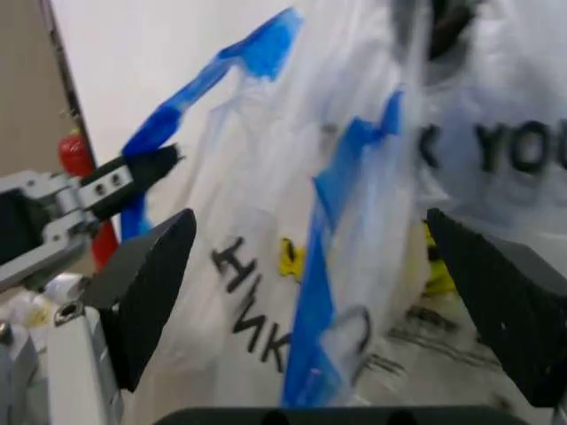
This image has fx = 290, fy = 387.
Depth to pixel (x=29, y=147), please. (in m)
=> Depth: 1.607 meters.
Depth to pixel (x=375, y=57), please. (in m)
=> Depth: 0.282 meters.
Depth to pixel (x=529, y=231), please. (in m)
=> Depth: 0.234 meters.
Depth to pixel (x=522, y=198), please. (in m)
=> Depth: 0.232 meters.
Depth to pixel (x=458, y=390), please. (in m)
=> Depth: 0.299 meters.
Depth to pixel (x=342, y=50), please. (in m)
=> Depth: 0.322 meters.
